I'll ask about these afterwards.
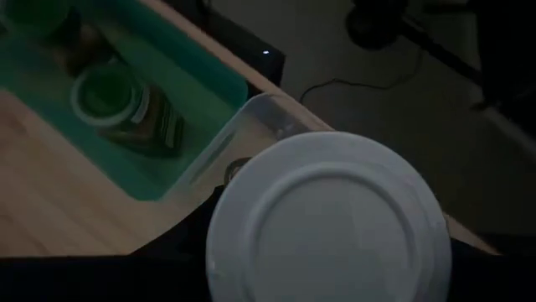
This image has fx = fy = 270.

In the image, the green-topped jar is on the left.
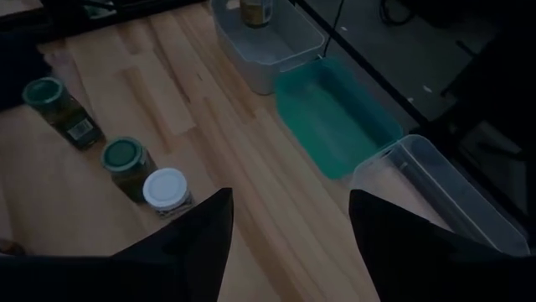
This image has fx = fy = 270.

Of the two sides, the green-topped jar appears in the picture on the left.
